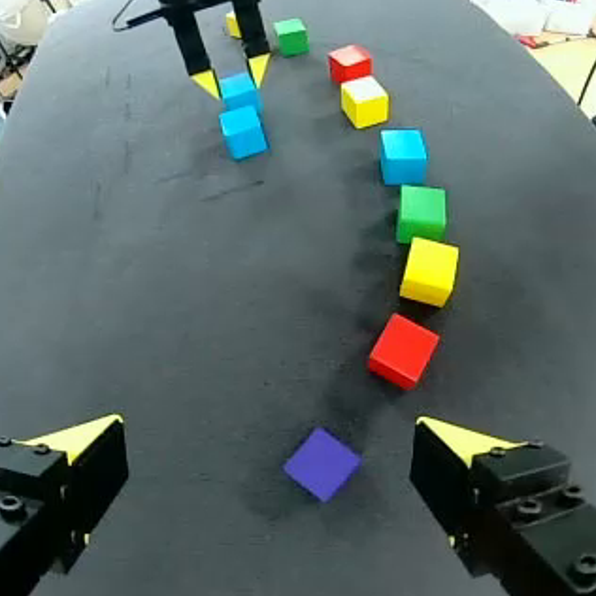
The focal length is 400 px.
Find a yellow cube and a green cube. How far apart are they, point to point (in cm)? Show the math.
Yellow cube: pixel (430, 268), depth ≈ 22.5 cm
Green cube: pixel (423, 204), depth ≈ 24.4 cm
Gap in the image plane ≈ 4.3 cm
Depth gap = 24.4 - 22.5 = 1.9 cm
Total distance = √(gap in the image plane² + depth gap²) = √(4.3² + 1.9²) = 4.7 cm
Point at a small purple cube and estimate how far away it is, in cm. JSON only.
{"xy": [321, 463], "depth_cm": 19.2}
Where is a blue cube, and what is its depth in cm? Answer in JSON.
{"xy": [242, 129], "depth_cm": 30.4}
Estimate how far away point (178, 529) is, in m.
0.21
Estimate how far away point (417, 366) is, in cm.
20.4
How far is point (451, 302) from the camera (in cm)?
24.2
